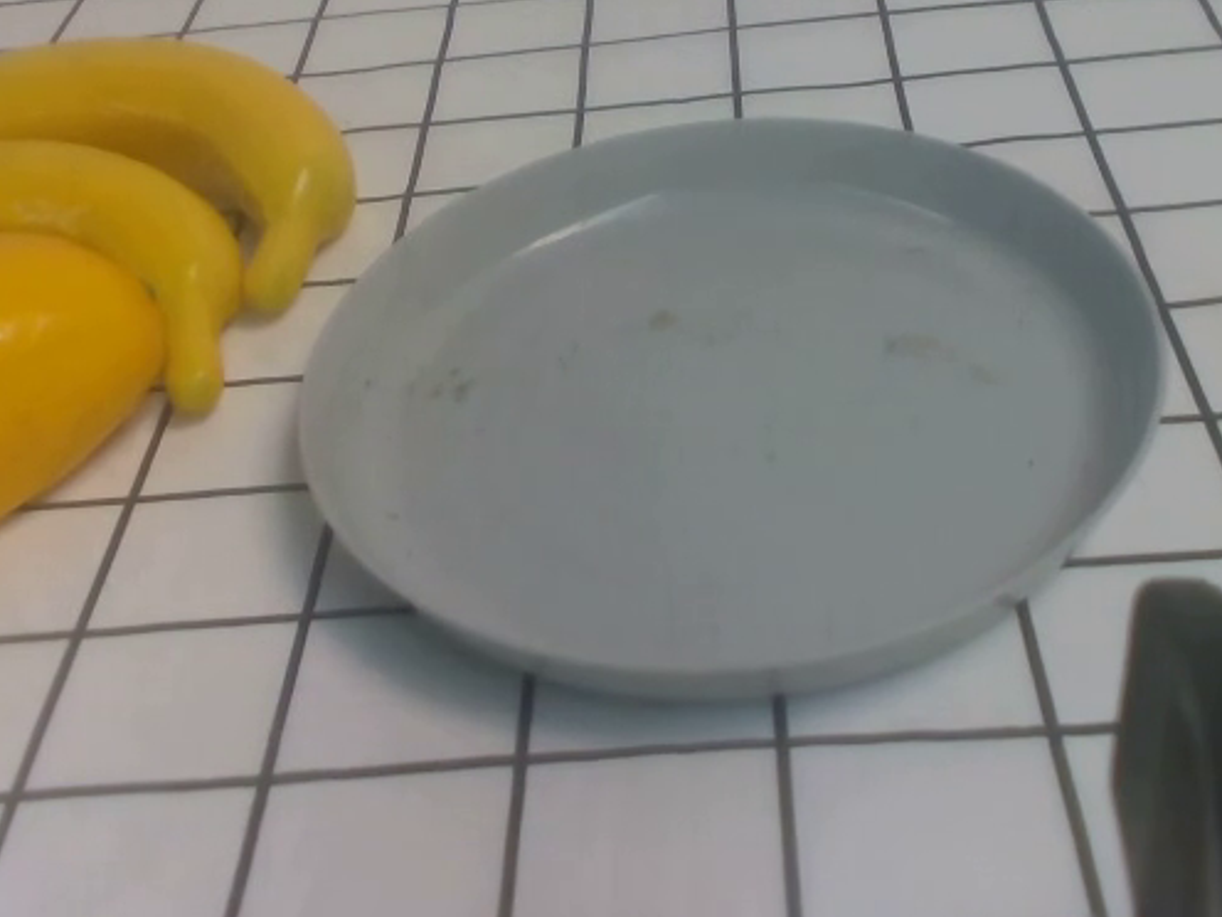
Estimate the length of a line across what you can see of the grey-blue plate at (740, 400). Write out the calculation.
Physical span ≈ 18.8 cm
Opposite edges: (300, 431), (1159, 388)
Span in pixels = √((1159 - 300)² + (431 - 388)²) = 860 px
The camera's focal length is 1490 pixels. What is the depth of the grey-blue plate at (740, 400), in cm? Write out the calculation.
Distance from the camera = focal length · physical span / span in pixels = 1490 · 18.8 / 860 = 32.6 cm
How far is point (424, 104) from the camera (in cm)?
47.9
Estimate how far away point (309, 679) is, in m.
0.304
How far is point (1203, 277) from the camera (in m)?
0.368
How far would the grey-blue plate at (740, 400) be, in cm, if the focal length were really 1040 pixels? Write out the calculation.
Distance from the camera = focal length · physical span / span in pixels = 1040 · 18.8 / 860 = 22.7 cm
